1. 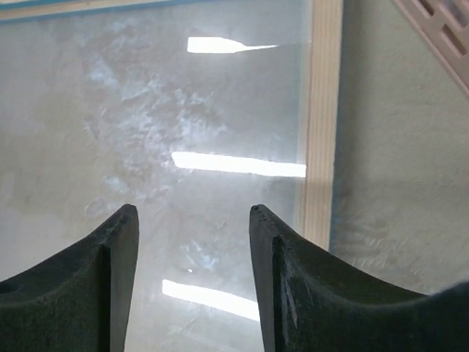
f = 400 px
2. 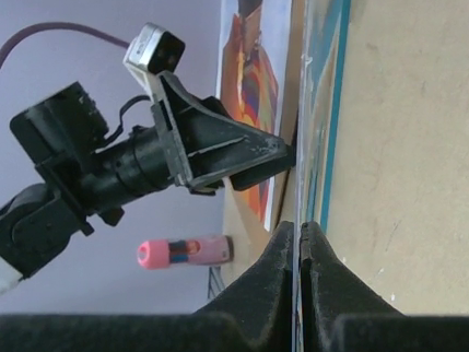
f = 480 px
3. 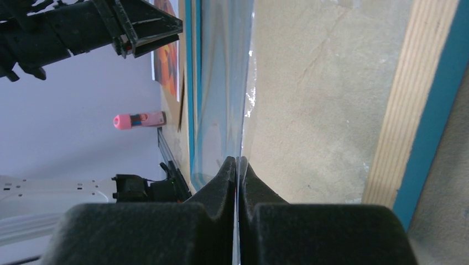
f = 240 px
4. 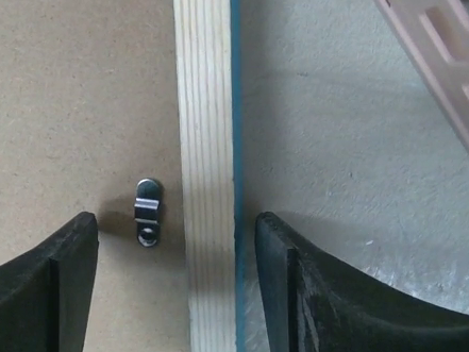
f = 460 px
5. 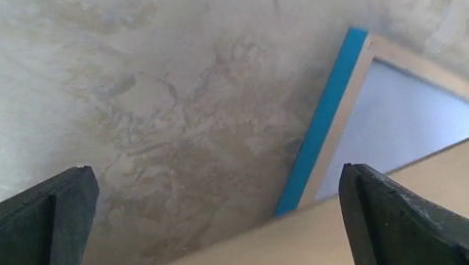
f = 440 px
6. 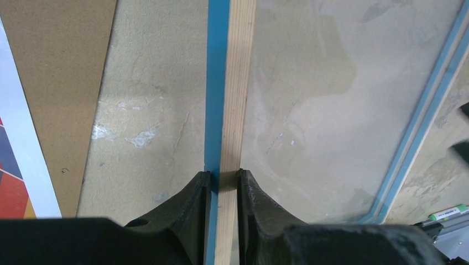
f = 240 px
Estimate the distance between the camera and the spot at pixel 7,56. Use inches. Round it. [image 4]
6
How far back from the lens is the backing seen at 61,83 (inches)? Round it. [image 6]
6
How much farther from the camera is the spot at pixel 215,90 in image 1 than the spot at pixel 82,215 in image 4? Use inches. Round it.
4
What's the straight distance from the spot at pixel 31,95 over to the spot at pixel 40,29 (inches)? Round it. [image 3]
18
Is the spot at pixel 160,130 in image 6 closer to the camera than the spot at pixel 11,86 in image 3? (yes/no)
yes
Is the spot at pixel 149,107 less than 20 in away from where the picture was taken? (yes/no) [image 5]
yes
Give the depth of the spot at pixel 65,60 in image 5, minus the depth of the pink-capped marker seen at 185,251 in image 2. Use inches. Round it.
-18
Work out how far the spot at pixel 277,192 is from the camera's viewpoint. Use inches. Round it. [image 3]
9
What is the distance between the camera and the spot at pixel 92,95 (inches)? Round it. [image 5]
10
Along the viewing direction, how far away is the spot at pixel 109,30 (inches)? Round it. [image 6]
6
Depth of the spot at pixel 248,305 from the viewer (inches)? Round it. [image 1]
9
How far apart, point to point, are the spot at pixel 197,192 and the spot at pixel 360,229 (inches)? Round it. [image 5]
7
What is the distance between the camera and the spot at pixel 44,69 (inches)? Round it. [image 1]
10
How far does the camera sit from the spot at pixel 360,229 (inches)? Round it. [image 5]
5
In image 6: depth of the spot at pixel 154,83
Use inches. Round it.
7
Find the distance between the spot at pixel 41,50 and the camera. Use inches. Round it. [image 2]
28
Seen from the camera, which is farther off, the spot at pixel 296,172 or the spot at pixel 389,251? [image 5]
spot at pixel 296,172
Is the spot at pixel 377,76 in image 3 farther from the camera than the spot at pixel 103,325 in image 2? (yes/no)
yes
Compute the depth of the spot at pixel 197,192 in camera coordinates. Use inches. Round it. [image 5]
12
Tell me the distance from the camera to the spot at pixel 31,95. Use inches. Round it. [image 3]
25
